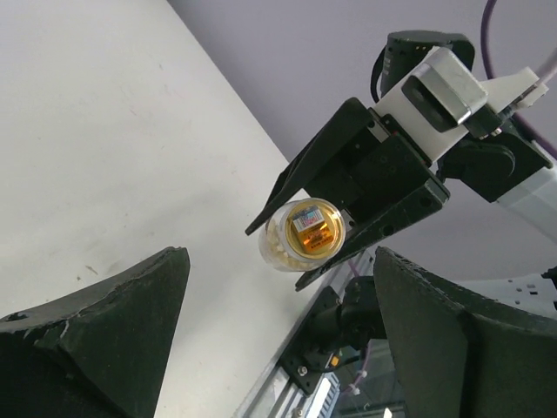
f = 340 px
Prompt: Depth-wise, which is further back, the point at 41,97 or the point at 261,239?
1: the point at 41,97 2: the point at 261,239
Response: 1

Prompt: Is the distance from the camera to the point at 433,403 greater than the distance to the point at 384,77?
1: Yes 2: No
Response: 2

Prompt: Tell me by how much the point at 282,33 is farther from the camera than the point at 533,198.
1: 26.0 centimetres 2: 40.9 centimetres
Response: 2

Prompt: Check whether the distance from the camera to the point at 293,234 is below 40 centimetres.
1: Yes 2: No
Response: 1

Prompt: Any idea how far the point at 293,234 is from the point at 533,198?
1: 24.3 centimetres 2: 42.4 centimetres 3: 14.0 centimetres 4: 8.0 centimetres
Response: 1

